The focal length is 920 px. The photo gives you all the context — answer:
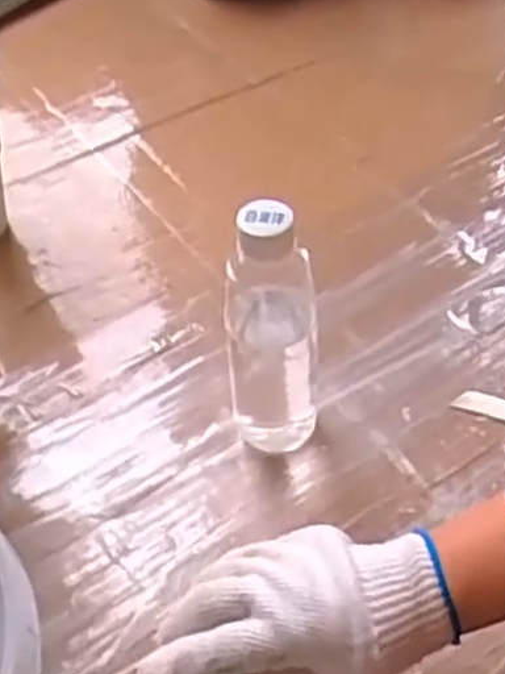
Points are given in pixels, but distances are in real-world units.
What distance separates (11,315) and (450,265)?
365 mm

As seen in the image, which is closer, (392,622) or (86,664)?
(392,622)

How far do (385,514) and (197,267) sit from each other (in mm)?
286

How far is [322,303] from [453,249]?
13.5cm

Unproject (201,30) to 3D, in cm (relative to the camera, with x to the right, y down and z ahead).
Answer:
(-5.9, -35.7, 106.7)

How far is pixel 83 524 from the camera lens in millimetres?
609

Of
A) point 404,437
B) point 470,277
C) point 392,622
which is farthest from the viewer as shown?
point 470,277

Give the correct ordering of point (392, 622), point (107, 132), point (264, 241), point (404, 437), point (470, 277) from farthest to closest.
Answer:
point (107, 132), point (470, 277), point (404, 437), point (264, 241), point (392, 622)

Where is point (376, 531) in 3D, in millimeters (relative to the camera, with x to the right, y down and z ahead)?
(81, 126, 602)

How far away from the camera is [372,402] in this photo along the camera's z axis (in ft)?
2.191

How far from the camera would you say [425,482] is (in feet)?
2.025

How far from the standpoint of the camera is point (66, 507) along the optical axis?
622mm

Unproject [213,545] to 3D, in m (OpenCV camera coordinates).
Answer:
(-0.025, 0.133, 0.594)

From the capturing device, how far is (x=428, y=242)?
0.792 m

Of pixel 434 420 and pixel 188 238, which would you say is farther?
pixel 188 238

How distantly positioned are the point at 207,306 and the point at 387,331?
15.2 centimetres

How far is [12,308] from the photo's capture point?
754mm

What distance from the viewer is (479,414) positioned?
25.83 inches

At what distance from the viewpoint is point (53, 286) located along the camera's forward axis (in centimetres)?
78.5

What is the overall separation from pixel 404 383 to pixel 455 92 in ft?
1.472

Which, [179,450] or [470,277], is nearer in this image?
[179,450]

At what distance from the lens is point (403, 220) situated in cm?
82.0

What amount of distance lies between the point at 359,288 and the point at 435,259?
0.253 feet
